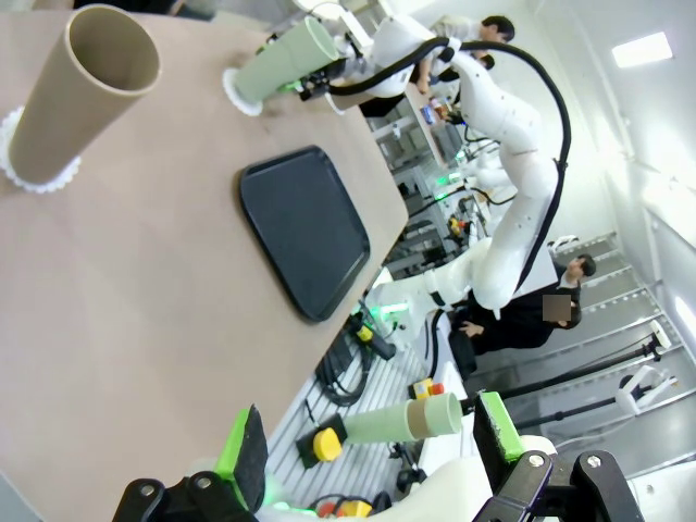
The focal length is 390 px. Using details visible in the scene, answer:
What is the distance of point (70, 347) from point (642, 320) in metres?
4.55

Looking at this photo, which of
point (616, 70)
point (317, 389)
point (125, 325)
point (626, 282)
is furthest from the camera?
point (626, 282)

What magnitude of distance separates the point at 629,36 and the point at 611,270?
2864mm

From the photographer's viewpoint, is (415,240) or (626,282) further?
(626,282)

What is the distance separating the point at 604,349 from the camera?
11.214ft

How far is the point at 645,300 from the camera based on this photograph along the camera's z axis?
11.535 ft

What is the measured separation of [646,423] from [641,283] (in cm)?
200.1

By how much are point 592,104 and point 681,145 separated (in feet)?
5.59

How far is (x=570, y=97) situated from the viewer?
13.853ft

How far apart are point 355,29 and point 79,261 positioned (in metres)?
0.59

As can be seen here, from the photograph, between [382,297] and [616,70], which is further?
[616,70]

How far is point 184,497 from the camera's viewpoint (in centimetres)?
8.4

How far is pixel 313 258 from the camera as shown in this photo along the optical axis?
663 millimetres

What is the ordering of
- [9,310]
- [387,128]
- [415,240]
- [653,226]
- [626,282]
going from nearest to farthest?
[9,310] < [387,128] < [415,240] < [653,226] < [626,282]

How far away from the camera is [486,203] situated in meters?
2.61

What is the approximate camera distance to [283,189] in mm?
644

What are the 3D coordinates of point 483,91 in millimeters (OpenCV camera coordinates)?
(254, -331, 670)

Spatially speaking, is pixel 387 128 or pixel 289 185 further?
pixel 387 128

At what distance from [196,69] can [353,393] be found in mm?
744

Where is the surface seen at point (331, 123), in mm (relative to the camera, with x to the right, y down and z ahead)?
(-43, -348, 916)

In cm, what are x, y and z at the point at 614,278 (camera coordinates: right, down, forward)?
(327.1, 14.3, 411.7)

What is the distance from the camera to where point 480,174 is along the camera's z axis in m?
2.33

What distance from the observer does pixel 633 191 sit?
3.82 m
